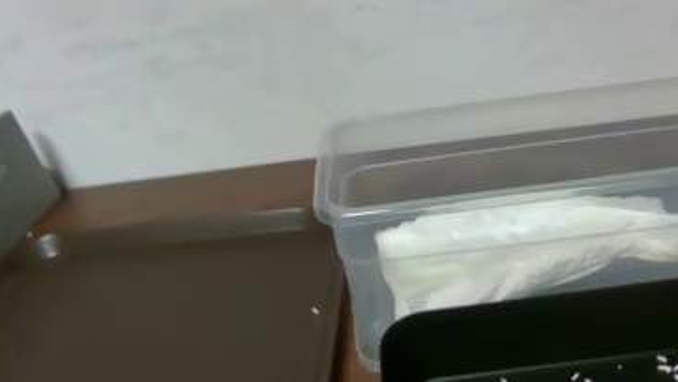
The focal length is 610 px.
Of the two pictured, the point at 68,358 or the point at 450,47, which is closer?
the point at 68,358

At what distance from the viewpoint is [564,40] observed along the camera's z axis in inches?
22.24

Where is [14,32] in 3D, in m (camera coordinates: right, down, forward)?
(-0.301, -0.146, 0.594)

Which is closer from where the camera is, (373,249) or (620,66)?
(373,249)

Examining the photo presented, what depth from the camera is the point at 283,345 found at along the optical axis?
0.370 meters

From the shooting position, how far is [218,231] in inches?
20.24

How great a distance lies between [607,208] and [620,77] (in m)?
0.265

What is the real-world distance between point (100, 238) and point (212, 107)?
16.8cm

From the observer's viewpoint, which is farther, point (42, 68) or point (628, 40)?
point (42, 68)

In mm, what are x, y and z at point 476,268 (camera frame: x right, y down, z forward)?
(83, 47, 356)

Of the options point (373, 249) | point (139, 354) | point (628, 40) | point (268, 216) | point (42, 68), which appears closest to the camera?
point (373, 249)

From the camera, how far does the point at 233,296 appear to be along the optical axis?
0.429 meters

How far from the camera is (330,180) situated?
337 millimetres

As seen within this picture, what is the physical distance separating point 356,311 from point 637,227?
0.182 m

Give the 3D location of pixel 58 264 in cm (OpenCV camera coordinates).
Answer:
(-23.0, 6.2, 51.3)

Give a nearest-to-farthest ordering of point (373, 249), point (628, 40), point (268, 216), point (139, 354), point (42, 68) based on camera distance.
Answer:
point (373, 249), point (139, 354), point (268, 216), point (628, 40), point (42, 68)

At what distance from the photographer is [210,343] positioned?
1.261 ft

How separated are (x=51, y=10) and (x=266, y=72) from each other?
0.201 meters

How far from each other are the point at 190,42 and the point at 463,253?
359mm

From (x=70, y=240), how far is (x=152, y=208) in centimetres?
7.9

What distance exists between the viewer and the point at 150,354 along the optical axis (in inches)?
15.16

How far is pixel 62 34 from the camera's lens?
592 millimetres

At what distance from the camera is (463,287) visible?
34.8cm
